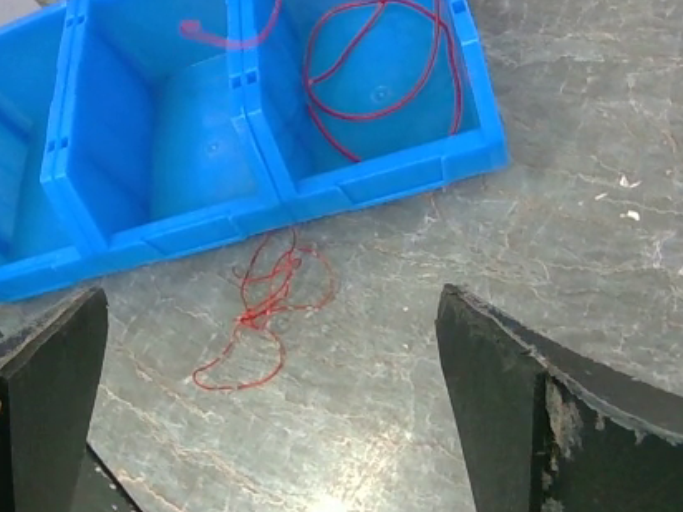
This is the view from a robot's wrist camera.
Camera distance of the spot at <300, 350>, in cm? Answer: About 45.3 cm
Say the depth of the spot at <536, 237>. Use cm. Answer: About 44.0 cm
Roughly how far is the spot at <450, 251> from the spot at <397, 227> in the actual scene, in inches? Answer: About 1.7 in
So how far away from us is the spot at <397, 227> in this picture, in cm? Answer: About 47.3 cm
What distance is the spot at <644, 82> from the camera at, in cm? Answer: About 46.6 cm
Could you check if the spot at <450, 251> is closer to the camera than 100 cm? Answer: Yes
